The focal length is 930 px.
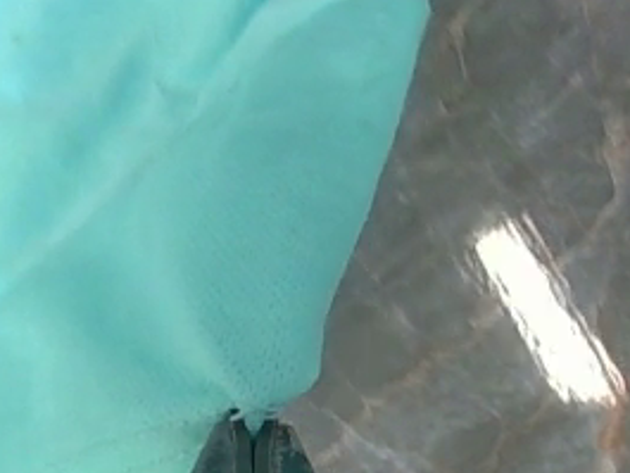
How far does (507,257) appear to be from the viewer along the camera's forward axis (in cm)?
28.8

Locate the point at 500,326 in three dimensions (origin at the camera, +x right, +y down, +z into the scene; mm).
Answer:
(57, 28, 288)

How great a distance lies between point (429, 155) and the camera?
29.1 centimetres

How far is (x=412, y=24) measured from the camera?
26.6 centimetres

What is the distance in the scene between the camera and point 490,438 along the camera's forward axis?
0.29m

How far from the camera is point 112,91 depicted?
29.7cm

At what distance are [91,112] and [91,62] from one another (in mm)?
16

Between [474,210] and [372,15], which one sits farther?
[474,210]

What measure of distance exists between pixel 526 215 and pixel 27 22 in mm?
169

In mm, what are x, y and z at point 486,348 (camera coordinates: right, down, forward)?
(53, 35, 289)

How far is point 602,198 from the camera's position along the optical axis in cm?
28.6

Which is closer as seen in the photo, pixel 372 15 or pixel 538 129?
pixel 372 15

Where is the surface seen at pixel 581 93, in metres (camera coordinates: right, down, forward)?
(0.080, -0.042, 0.287)

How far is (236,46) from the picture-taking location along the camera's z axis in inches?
11.18

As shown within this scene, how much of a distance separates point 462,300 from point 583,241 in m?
0.04

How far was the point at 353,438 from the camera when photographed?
292 millimetres

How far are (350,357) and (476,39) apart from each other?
10.5cm

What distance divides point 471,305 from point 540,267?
0.078 feet

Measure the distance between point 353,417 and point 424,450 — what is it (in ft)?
0.08

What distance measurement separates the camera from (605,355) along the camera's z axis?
285mm
